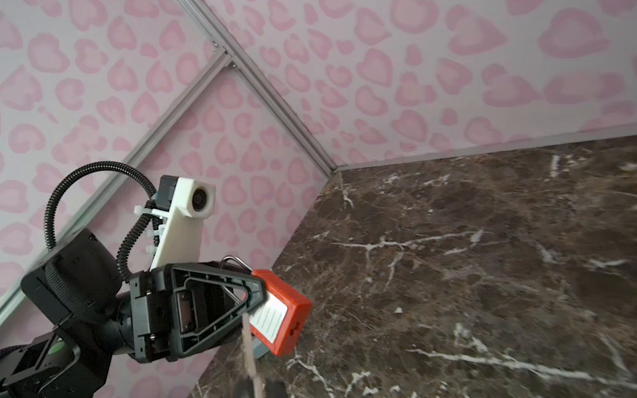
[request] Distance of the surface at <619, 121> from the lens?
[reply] 511 millimetres
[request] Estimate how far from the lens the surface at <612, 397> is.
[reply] 323 millimetres
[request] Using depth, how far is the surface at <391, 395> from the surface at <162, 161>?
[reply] 600 millimetres
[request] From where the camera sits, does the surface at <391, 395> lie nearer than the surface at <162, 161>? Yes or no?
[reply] yes
